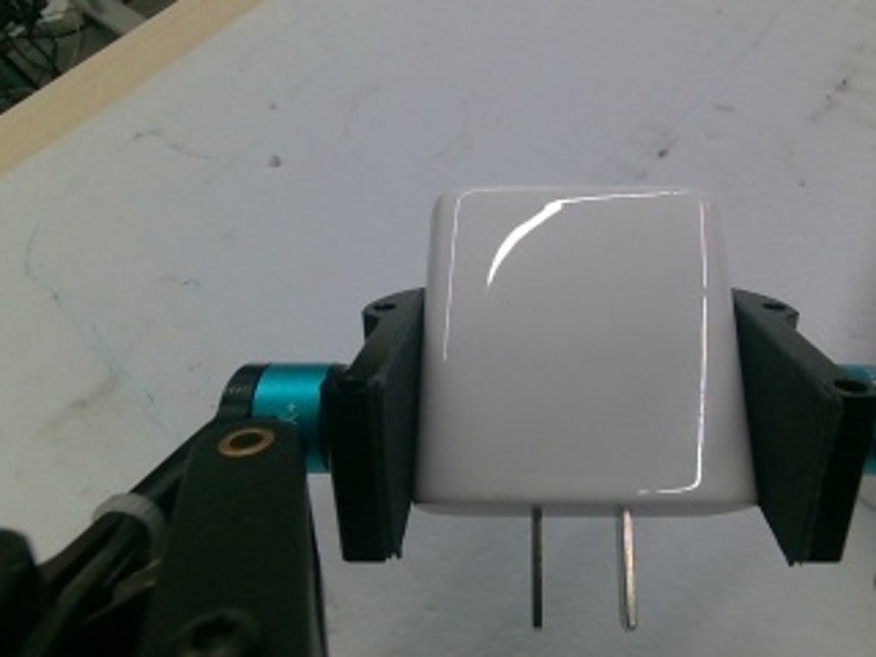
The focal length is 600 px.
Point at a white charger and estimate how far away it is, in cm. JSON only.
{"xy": [581, 409], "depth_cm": 9.0}
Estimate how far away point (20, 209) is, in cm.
23.8
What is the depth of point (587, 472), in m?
0.087
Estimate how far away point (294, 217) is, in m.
0.221
